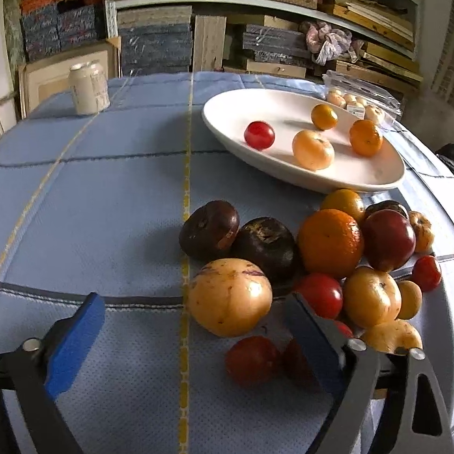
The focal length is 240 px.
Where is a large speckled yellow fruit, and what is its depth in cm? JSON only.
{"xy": [230, 296], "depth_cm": 11.0}
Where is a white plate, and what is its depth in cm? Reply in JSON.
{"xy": [230, 111], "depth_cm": 29.6}
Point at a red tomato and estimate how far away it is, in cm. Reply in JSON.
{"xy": [258, 134], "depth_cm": 22.4}
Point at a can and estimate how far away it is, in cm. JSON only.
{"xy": [87, 77], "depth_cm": 30.3}
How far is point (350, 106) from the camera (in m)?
0.361
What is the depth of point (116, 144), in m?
0.272
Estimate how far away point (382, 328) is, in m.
0.093
